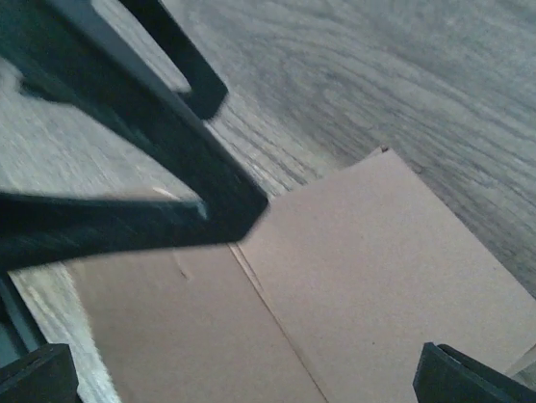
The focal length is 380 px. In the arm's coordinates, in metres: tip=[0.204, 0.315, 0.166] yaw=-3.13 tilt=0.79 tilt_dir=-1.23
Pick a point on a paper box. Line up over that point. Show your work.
Paper box: at (372, 265)
Spot straight below the gripper: (320, 355)
Offset right in the picture ≈ 0.034 m
Offset up in the picture ≈ 0.040 m
Picture right, in the arm's axes = (cos(yaw), sin(yaw)) = (cos(-3.13), sin(-3.13)) = (-1.000, -0.012)
Picture up, in the arm's axes = (-sin(yaw), cos(yaw)) = (0.012, -1.000)
Move = offset right × picture right + offset up × picture up = 0.034 × (-1.000, -0.012) + 0.040 × (0.012, -1.000) = (-0.034, -0.040) m
Target = tip + move = (0.204, 0.315) + (-0.034, -0.040) = (0.170, 0.275) m
Length of the move = √((-0.034)² + (-0.040)²) = 0.052 m
Lined up to begin with (within 0.02 m)? 0.052 ≥ 0.02, so no
